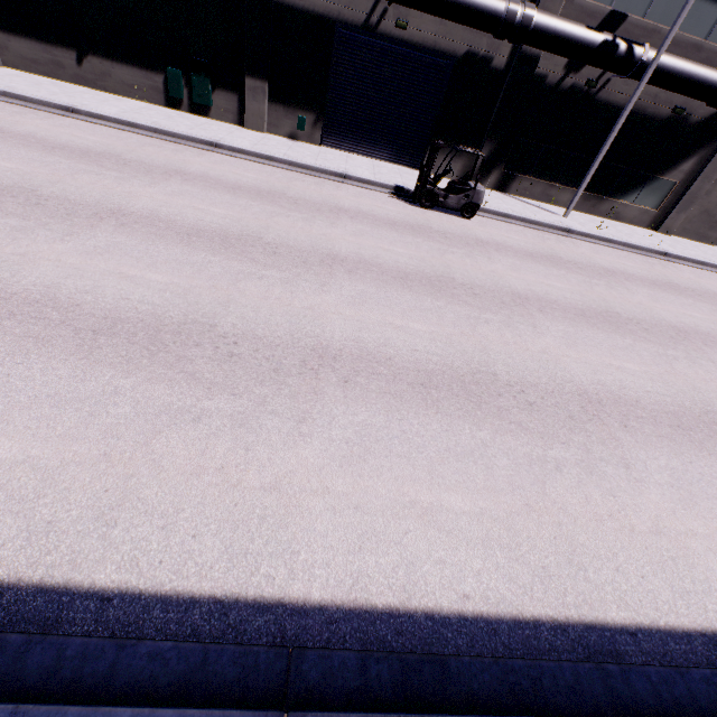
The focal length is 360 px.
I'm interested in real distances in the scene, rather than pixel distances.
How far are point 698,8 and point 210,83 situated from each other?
20.0 metres

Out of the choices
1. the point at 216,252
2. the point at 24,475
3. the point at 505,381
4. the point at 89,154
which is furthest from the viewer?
the point at 89,154

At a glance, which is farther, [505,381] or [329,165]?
[329,165]

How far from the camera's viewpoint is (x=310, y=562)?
11.5 feet

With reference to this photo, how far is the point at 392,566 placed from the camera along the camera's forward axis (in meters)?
3.66

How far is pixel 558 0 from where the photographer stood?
13.8 metres

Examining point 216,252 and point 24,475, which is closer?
point 24,475

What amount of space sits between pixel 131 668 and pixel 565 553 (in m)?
4.37

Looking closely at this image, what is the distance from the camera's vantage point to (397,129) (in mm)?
16906

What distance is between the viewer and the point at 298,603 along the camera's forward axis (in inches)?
128

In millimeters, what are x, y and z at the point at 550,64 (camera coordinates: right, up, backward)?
(8148, 12471, -15203)

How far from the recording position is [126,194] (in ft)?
29.4

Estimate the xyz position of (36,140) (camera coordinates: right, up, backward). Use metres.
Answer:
(-9.32, 6.31, -10.38)

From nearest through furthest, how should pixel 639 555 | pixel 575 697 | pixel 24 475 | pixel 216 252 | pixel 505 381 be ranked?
pixel 575 697, pixel 24 475, pixel 639 555, pixel 505 381, pixel 216 252

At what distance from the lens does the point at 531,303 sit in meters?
9.41

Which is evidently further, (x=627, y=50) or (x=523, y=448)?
(x=627, y=50)

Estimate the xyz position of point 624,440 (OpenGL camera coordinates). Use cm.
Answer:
(444, -138, -599)

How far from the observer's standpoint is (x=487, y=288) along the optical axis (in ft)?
31.2

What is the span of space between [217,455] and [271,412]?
0.89 meters

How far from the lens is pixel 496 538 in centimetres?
415

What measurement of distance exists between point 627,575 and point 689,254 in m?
19.6

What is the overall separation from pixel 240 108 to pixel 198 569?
1884cm

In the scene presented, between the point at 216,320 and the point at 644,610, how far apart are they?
6.77 meters
